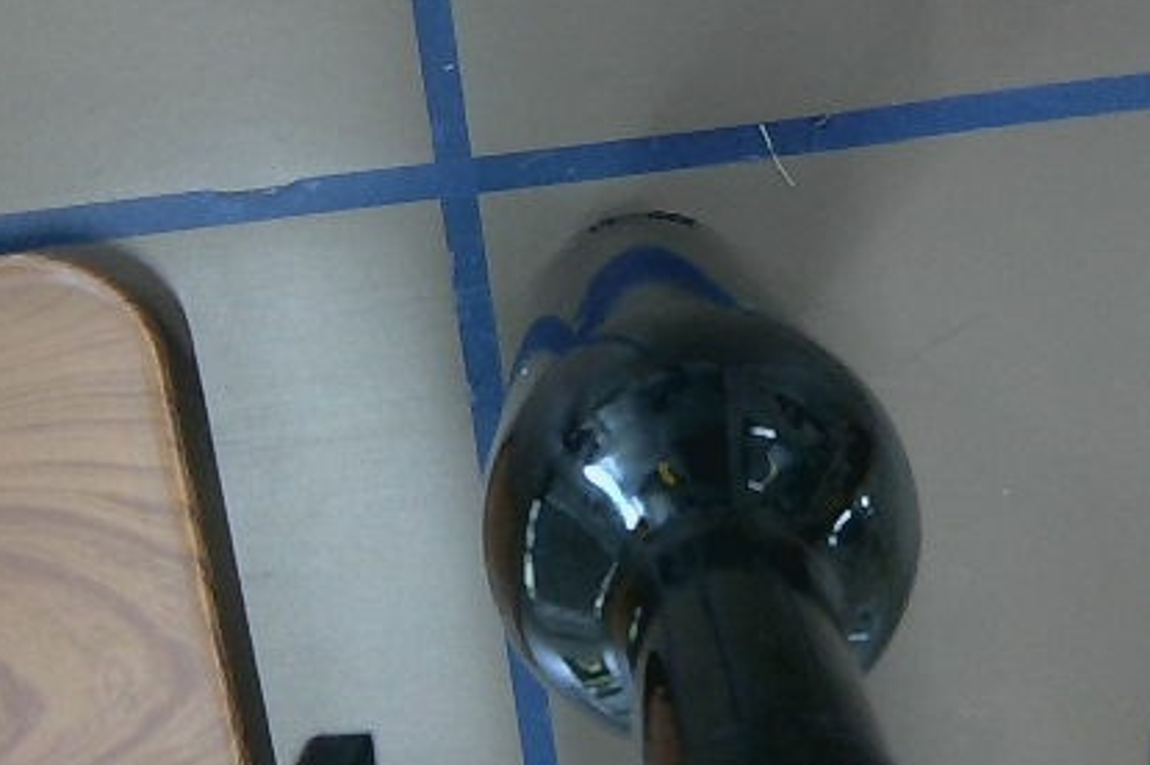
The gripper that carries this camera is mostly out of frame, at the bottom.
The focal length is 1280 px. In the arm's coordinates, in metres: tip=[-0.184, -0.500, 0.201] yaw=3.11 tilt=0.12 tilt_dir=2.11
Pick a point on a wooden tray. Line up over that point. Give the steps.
Wooden tray: pixel (4, 755)
Going straight down, the gripper lands at: (654, 360)
Gap right in the image ~ -0.190 m
Gap up in the image ~ -0.113 m
Image right, in the arm's axes = (cos(yaw), sin(yaw)) = (cos(3.11), sin(3.11)) = (-1.000, 0.032)
Image up, in the arm's axes = (-sin(yaw), cos(yaw)) = (-0.032, -1.000)
Move = gap right * image right + gap up * image up = -0.190 * (-1.000, 0.032) + (-0.113) * (-0.032, -1.000) = (0.194, 0.107) m
New position = tip + move = (-0.184, -0.500) + (0.194, 0.107) = (0.010, -0.393) m
Length of the move = sqrt(0.194**2 + 0.107**2) = 0.222 m
Already lined up (within 0.02 m)? 0.222 >= 0.02, so no
